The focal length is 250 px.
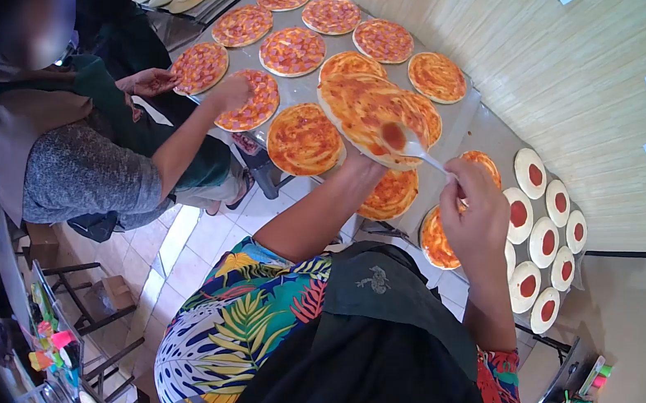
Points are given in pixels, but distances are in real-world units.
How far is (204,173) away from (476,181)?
727 millimetres

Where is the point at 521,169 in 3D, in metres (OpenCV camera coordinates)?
(0.729, -0.126, 0.719)

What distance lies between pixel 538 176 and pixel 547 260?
33.9 cm

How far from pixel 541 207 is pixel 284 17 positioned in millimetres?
1203

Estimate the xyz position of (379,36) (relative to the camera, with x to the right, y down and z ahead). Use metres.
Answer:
(0.168, -0.546, 0.688)

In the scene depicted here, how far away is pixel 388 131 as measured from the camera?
289 millimetres

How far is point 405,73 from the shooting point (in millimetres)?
687

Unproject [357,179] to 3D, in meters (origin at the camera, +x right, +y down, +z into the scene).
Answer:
(0.046, -0.030, 0.338)

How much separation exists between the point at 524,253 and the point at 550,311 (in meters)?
0.362

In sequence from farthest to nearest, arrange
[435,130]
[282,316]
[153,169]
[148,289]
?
[148,289]
[435,130]
[153,169]
[282,316]

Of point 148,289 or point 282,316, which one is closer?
point 282,316

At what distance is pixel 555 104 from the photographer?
51.3 centimetres

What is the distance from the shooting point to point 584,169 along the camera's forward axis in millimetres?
601

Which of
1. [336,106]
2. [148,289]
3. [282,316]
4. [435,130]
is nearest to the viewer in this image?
[282,316]

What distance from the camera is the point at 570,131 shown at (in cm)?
53.7

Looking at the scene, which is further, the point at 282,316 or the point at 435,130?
the point at 435,130

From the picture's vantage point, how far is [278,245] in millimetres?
347

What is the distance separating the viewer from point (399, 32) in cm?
68.3

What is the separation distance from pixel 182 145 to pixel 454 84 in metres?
0.771

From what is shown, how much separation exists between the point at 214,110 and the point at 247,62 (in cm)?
30.7

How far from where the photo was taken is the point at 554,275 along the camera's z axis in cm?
67.6

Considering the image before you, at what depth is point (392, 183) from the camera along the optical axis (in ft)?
2.062
